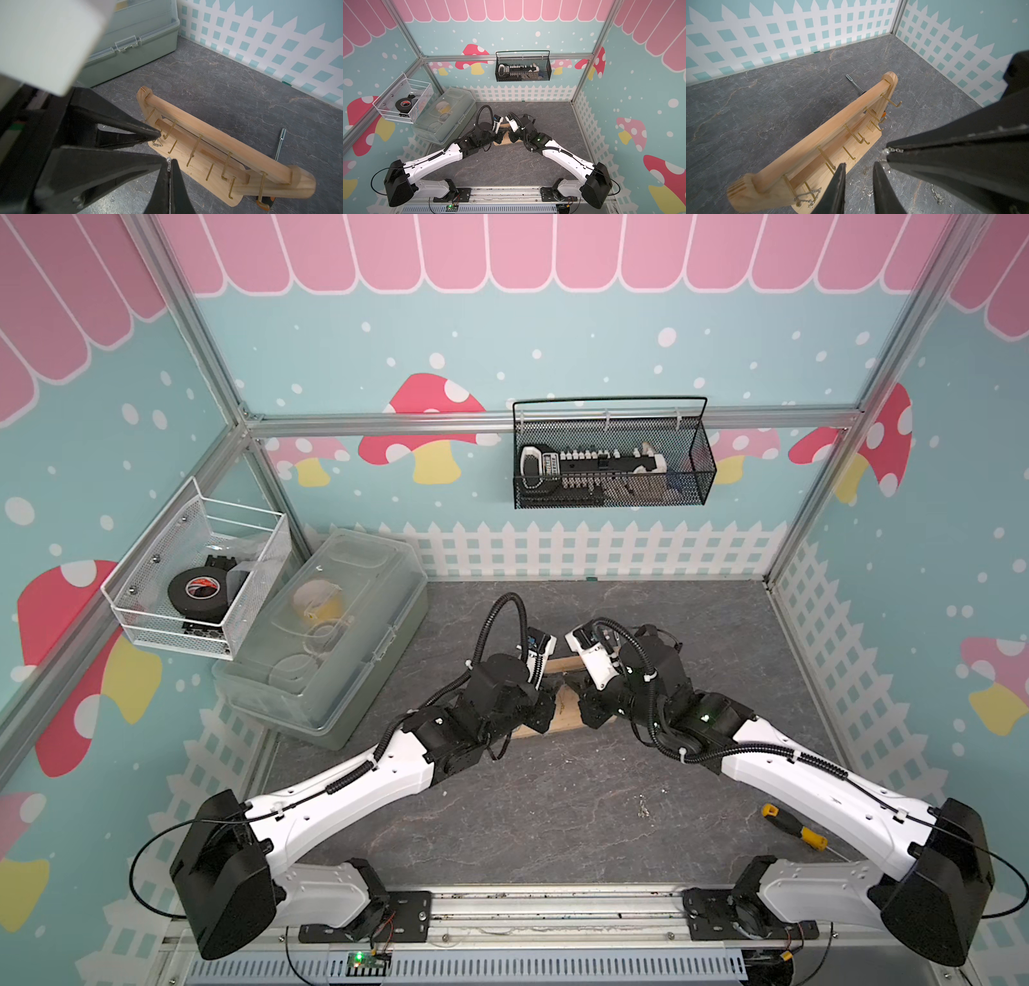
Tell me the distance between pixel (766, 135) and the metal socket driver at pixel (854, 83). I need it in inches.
That's roughly 11.4 inches.
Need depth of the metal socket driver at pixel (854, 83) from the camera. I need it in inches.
Approximately 17.0 inches.
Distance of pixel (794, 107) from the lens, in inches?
I'd say 13.9 inches.
